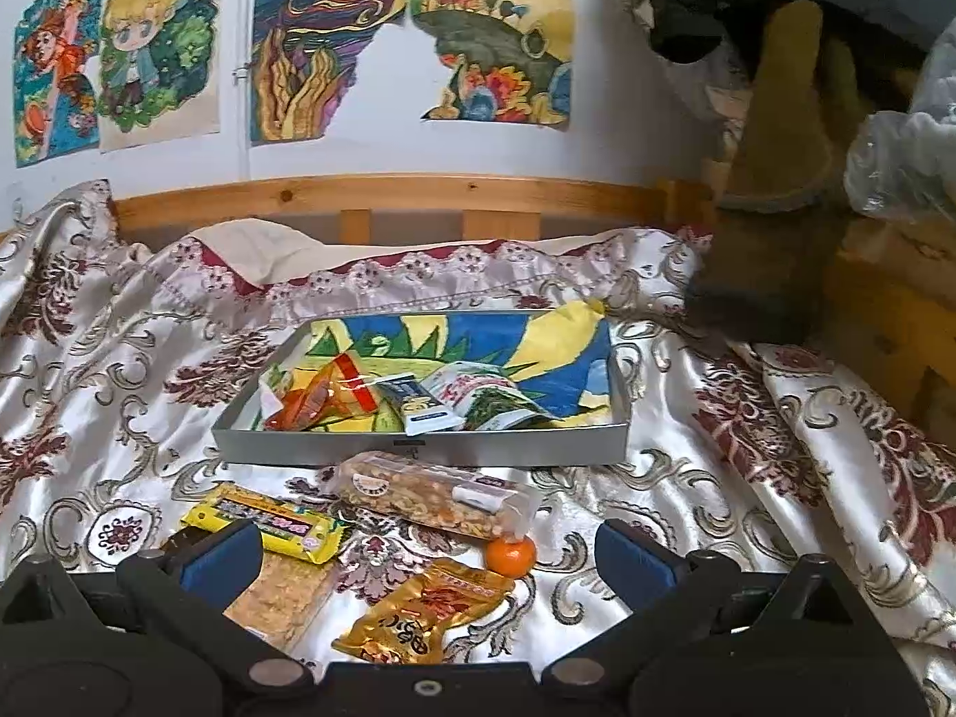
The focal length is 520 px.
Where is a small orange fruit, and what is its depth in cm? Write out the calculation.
Location: (509, 557)
Edges: (485, 559), (536, 557)
Size in the image = sqrt((536 - 485)^2 + (559 - 557)^2) = 51 px
True size: about 3.3 cm
Depth = focal length * true size / size in the image = 520 * 3.3 / 51 = 33.6 cm
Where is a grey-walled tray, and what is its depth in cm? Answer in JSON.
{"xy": [593, 445], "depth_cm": 37.4}
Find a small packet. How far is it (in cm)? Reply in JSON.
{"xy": [298, 532], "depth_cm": 32.3}
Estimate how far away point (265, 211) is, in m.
0.75
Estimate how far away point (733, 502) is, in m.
0.34
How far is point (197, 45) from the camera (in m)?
0.66
